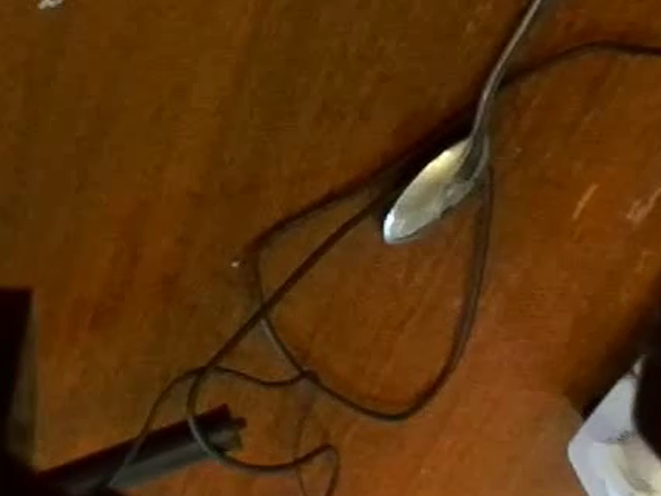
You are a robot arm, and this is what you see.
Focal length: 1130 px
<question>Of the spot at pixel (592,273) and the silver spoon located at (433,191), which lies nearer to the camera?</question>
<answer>The silver spoon located at (433,191) is closest.</answer>
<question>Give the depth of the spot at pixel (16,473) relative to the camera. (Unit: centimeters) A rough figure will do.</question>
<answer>It's about 11 cm away.</answer>
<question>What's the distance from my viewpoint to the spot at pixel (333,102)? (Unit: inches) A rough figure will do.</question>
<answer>Roughly 18 in.</answer>
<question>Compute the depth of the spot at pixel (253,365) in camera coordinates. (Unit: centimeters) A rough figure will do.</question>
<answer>It's about 54 cm away.</answer>
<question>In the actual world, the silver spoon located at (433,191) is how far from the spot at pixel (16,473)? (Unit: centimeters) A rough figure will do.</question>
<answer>Somewhere around 41 cm.</answer>
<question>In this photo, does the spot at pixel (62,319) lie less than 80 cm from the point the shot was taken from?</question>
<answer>yes</answer>
